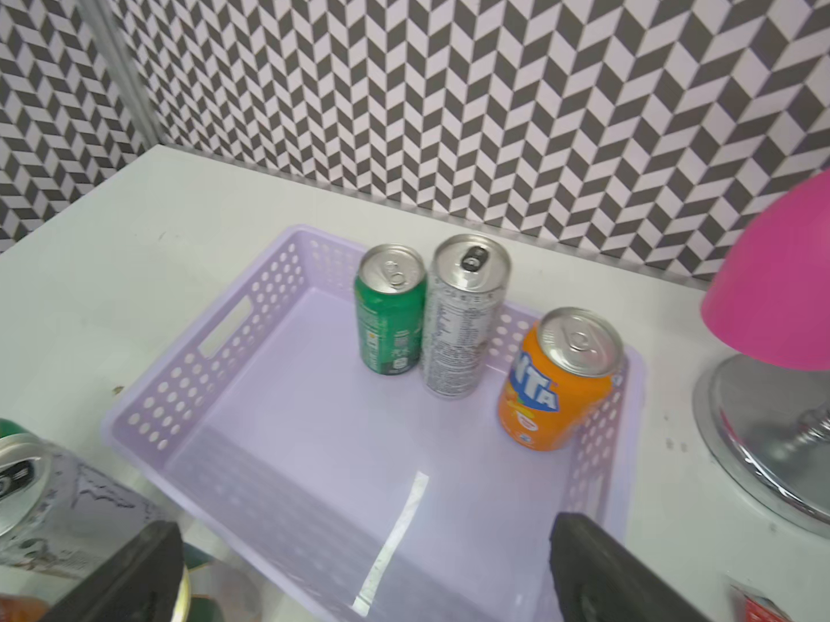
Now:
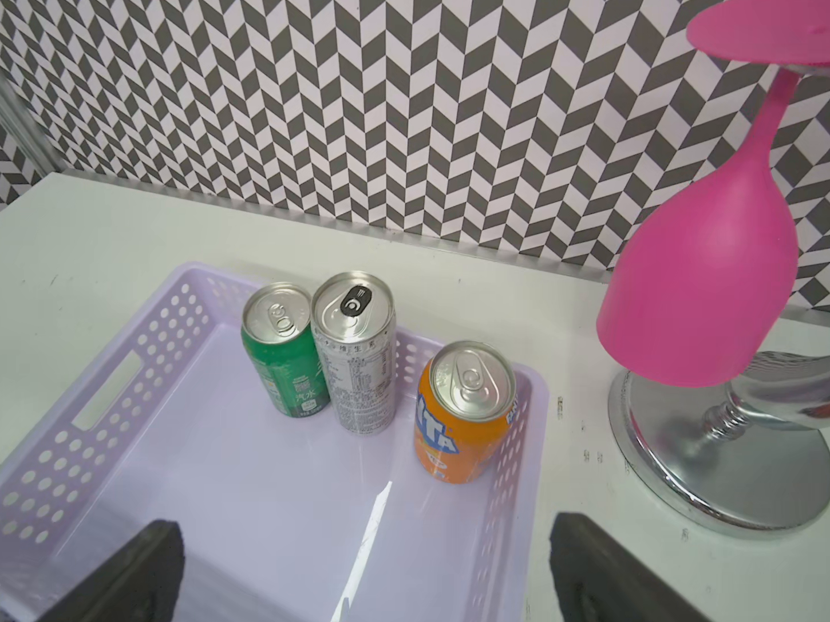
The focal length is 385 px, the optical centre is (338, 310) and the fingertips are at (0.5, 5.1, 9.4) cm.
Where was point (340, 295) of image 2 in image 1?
[460, 253]
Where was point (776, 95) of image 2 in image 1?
out of view
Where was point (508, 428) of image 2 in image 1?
[609, 393]
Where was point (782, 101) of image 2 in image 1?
out of view
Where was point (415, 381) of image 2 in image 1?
[507, 349]
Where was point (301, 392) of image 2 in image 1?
[398, 347]
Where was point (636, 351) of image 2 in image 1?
[744, 331]
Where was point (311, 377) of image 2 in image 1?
[410, 334]
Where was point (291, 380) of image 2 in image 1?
[393, 333]
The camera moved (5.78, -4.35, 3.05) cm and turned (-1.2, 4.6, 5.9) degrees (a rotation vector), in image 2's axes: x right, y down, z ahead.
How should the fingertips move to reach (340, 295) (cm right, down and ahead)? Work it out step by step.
In image 1: (460, 253)
Lens distortion: small
Without the rotation = (460, 253) rotated by (1.2, -4.6, -5.9) degrees = (420, 236)
Disparity in x = 420 - 340 = 80 px
Pixels from centre = 420 - 338 = 82 px
Depth = (focal length · move right - pixels from centre · move ahead) / disparity = (385 · 5.78 - 82 · 3.05) / 80 = (2225.3 - 250.1) / 80 = 1975.2 / 80 = 24.7 cm
Right of the camera = (x - centre x) · depth / focal length = (340 - 338) · 24.7 / 385 = 0.1 cm
Down from the camera = (y - centre y) · depth / focal length = (295 - 310) · 24.7 / 385 = -1.0 cm
From the fingertips = (right, down, depth) - fingertips = (0.1, -1.0, 24.7) - (0.5, 5.1, 9.4) = (-0.4, -6.1, 15.3) cm
Between the fingers? no
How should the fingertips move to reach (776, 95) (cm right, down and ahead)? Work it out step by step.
In image 1: out of view, so can't triangulate
Depth by eye ≈ 15.9 cm
Right of the camera ≈ 18.1 cm
Down from the camera ≈ -8.4 cm
From the fingertips = (right, down, depth) - fingertips = (18.1, -8.4, 15.9) - (0.5, 5.1, 9.4) = (17.6, -13.5, 6.5) cm
Between the fingers? no
